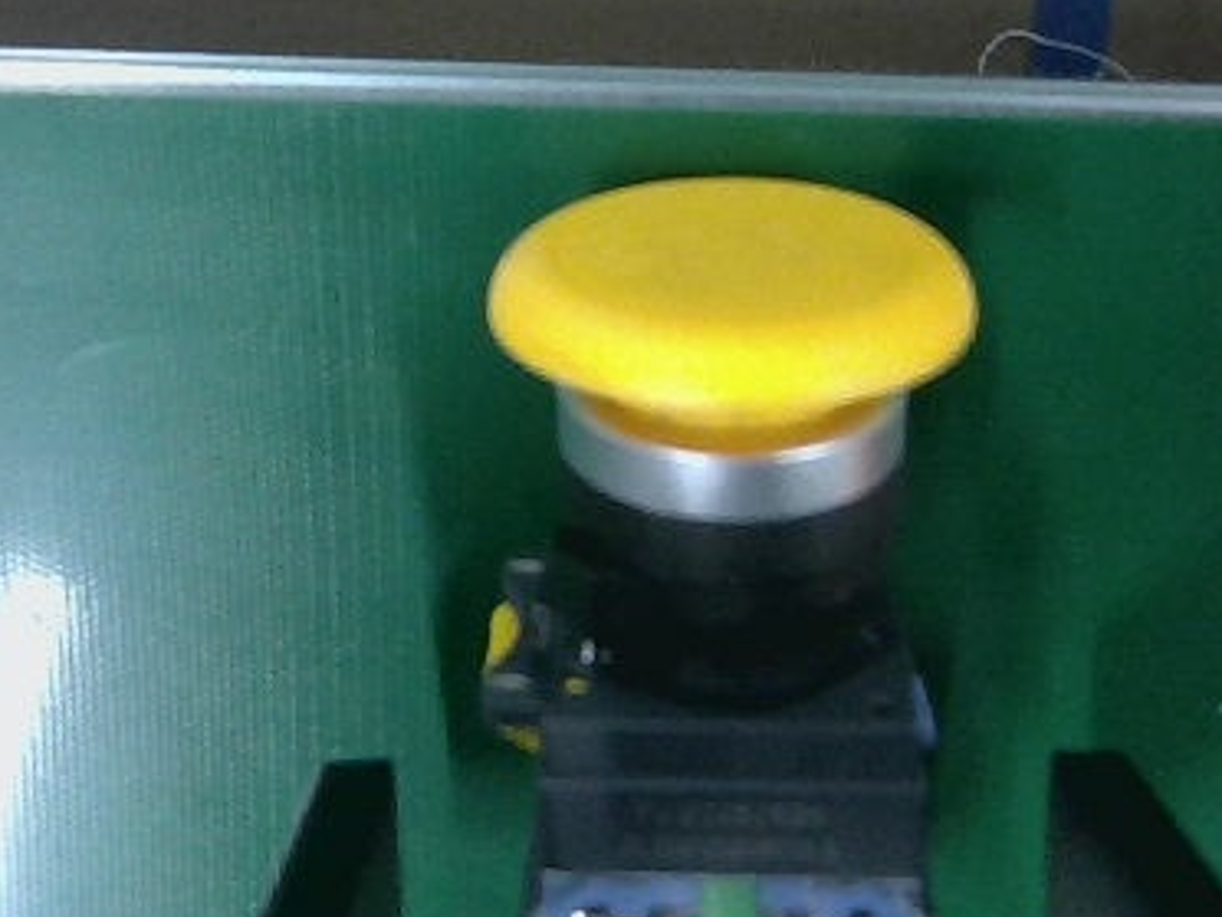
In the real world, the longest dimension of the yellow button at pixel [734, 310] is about 4.3 cm.
